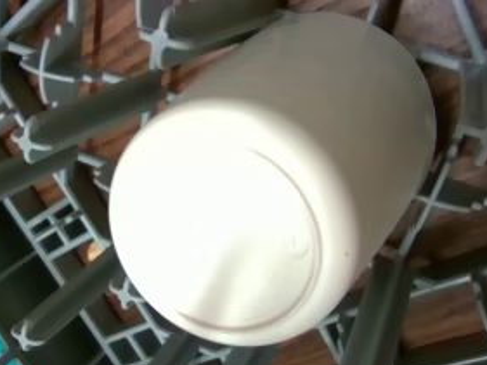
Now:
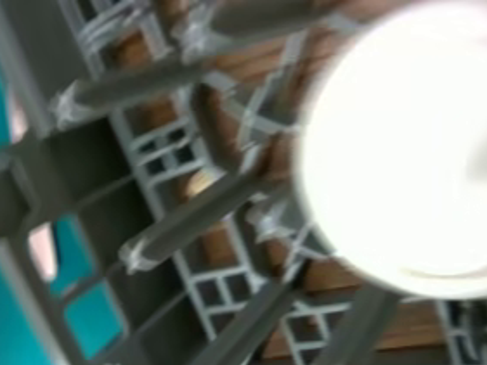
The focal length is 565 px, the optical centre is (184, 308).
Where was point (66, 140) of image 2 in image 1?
out of view
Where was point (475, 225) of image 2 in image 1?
[254, 282]
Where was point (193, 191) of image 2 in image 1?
[90, 258]
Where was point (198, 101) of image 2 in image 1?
[79, 179]
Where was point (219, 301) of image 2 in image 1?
[135, 358]
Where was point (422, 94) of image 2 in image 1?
[182, 183]
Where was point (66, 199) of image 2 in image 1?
out of view
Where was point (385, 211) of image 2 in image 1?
[185, 280]
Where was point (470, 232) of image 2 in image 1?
[251, 288]
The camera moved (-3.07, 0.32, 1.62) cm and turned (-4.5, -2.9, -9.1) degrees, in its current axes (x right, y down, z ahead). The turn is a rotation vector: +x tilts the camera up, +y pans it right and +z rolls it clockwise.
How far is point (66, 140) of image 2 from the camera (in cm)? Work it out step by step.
Same point in image 1: out of view, so can't triangulate
Depth by eye ≈ 24.1 cm
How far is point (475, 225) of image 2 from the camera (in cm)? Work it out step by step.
Same point in image 1: (254, 282)
Lens distortion: small
With the camera's turn undone = (254, 282) rotated by (4.5, 2.9, 9.1) degrees = (290, 251)
Disparity in x = 290 - 475 = -185 px
Pixels from centre = 290 - 184 = 106 px
Depth = (focal length * move right - pixels from centre * move ahead) / disparity = (565 * (-3.07) - 106 * 1.62) / (-185) = (-1734.55 - 171.72) / (-185) = -1906.27 / (-185) = 10.3 cm
